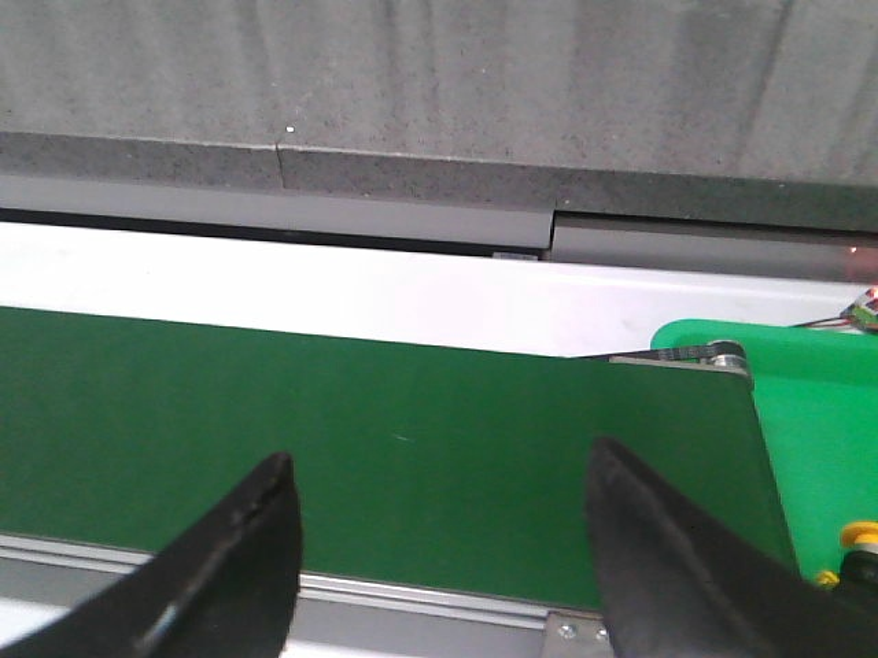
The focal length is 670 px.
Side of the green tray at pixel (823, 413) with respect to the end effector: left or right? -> Looks like right.
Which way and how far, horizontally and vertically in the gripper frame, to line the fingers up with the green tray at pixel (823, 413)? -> The alignment correction needed for the green tray at pixel (823, 413) in the gripper frame is 25.1 cm right and 14.8 cm down.
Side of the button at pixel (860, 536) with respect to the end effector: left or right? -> Looks like right.
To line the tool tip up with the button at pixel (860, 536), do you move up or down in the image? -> It has to go down to point at the button at pixel (860, 536).
